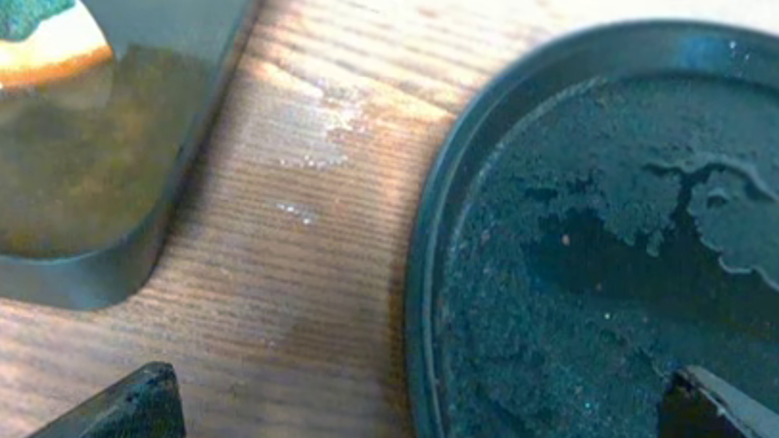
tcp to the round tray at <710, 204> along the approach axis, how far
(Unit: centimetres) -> 16.5
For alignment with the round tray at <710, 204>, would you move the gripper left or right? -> right
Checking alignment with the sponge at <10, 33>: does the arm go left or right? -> left
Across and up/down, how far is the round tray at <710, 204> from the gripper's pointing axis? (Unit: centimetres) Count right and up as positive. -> 12.4, -5.6
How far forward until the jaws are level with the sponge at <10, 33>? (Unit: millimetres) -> 139
